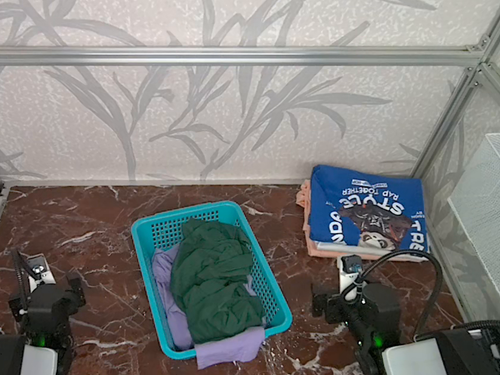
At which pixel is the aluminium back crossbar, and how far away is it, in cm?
(437, 56), 96.7 cm
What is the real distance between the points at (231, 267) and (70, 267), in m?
0.391
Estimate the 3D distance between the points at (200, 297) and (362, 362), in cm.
33.1
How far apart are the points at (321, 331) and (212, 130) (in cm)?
56.7
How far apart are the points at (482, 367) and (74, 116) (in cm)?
97.8
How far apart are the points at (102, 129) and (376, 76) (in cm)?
68.7
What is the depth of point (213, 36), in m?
0.964
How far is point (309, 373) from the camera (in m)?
0.893
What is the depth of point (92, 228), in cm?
114.6
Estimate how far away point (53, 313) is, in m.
0.734
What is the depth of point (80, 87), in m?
1.049
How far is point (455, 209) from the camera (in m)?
0.923
